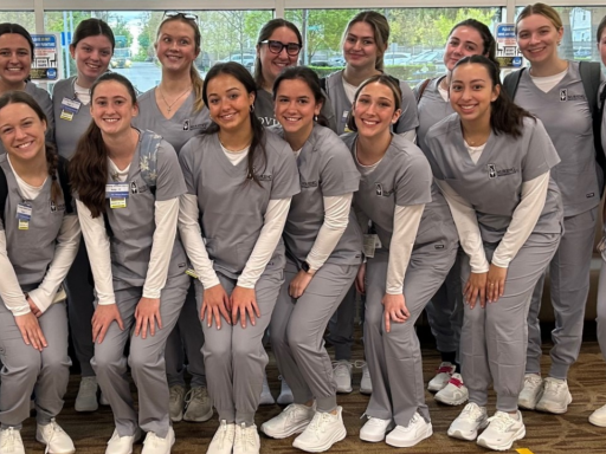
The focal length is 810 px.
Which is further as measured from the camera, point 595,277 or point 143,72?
point 143,72

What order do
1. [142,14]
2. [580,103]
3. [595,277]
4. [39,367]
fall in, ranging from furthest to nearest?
[142,14] → [595,277] → [580,103] → [39,367]

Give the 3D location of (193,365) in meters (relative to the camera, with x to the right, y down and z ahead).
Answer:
(-0.46, 0.59, 3.39)

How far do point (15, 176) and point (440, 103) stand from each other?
1.96 meters

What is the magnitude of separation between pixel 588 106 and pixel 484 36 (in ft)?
1.76

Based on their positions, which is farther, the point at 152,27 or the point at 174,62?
the point at 152,27

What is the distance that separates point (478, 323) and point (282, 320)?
0.78m

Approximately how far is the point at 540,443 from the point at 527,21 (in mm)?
1702

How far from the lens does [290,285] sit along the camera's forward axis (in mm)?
3248

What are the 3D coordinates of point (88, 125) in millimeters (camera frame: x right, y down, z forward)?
(-883, -417, 3273)

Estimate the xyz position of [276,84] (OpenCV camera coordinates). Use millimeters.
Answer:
(-106, -537, 3095)

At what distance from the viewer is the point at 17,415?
2.97 m

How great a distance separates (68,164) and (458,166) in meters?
1.48

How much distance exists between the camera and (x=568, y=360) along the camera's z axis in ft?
12.1

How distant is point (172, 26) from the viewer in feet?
10.7

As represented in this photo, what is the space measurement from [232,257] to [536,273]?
1193 millimetres

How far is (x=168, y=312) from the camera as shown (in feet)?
10.1

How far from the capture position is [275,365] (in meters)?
4.12

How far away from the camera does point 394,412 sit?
3301 millimetres

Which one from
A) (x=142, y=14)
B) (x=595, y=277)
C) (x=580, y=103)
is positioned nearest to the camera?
(x=580, y=103)

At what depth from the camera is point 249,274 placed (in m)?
3.05

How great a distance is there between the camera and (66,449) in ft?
9.87

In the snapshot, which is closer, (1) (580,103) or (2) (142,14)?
(1) (580,103)
